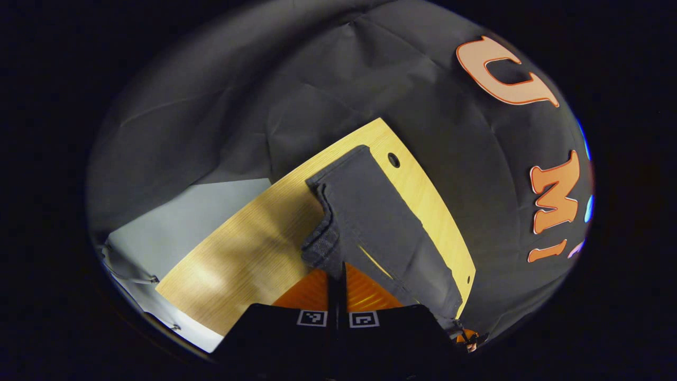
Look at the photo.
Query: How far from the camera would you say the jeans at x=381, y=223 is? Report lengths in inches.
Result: 13.0 inches
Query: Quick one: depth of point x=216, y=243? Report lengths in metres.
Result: 0.152 metres
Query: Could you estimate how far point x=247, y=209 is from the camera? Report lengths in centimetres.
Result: 19.0 centimetres
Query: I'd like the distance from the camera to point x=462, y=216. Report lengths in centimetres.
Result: 57.9 centimetres
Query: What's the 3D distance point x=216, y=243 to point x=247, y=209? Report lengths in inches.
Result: 2.5 inches
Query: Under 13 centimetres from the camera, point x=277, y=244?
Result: No
